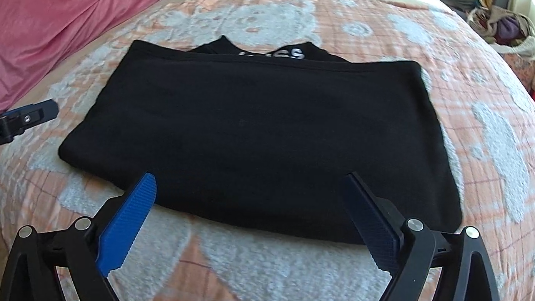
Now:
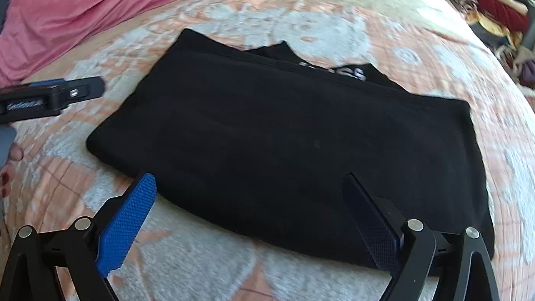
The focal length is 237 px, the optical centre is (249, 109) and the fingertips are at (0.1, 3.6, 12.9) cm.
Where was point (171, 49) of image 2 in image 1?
[123, 61]
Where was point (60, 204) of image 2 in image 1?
[43, 208]
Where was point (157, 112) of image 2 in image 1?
[111, 117]
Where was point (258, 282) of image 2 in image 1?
[195, 254]
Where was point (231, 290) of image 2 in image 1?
[173, 262]
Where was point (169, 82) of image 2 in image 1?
[122, 90]
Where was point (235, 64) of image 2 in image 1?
[176, 64]
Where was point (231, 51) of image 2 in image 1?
[176, 53]
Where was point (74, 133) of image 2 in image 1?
[50, 147]
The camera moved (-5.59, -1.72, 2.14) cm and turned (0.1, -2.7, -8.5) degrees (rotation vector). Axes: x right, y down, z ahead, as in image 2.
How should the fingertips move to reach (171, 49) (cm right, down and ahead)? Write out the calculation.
In image 1: (123, 61)
Lens distortion: too large to triangulate
Estimated depth ≈ 31.0 cm
Right of the camera ≈ -10.8 cm
Down from the camera ≈ -8.3 cm
Offset = (right, down, depth) - fingertips = (-10.8, -8.3, 31.0) - (0.1, 3.6, 12.9) = (-10.9, -11.9, 18.1) cm
Between the fingers? no
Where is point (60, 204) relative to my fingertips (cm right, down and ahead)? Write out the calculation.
In image 1: (43, 208)
Lens distortion: too large to triangulate
Estimated depth ≈ 16.9 cm
Right of the camera ≈ -19.2 cm
Down from the camera ≈ 9.7 cm
Offset = (right, down, depth) - fingertips = (-19.2, 9.7, 16.9) - (0.1, 3.6, 12.9) = (-19.3, 6.1, 4.0) cm
Between the fingers? no
